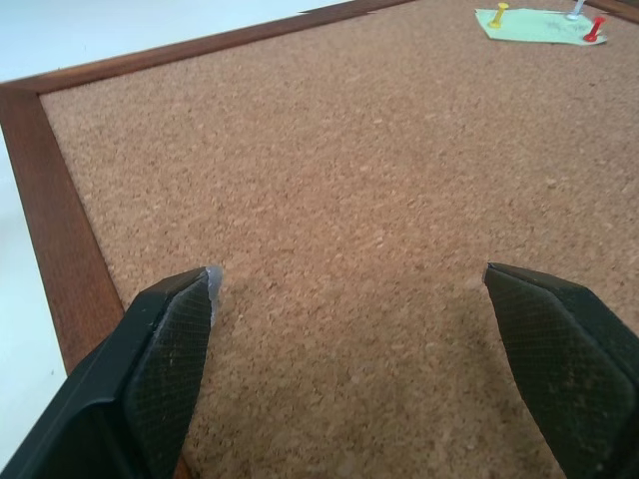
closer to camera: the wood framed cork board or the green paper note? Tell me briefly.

Closer: the wood framed cork board

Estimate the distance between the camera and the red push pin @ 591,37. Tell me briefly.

Roughly 24.0 cm.

